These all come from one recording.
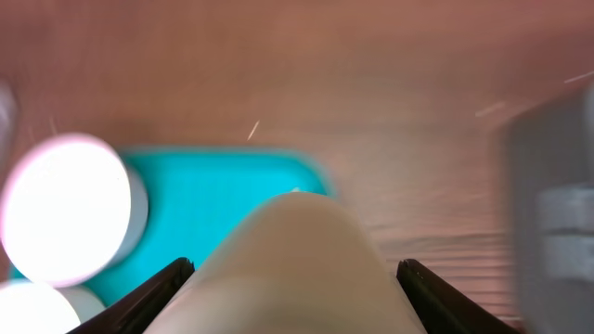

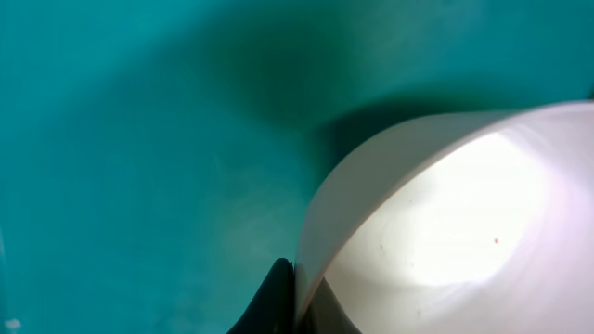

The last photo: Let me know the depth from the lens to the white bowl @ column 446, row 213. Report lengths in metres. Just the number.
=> 0.123
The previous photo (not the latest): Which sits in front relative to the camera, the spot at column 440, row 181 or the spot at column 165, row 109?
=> spot at column 440, row 181
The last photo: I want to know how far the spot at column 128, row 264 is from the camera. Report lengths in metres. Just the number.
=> 0.150
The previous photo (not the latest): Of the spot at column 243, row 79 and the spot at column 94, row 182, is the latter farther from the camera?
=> No
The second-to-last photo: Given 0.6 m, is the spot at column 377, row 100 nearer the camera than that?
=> Yes
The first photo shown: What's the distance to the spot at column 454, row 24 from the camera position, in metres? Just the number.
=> 0.295
